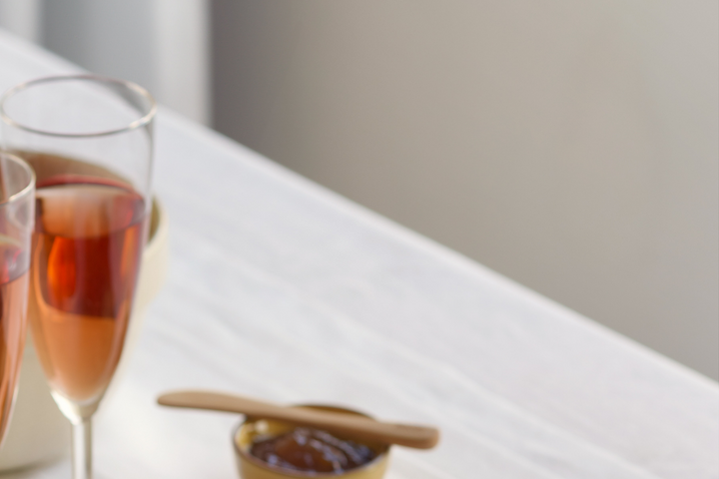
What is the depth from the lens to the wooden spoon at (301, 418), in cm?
128.3
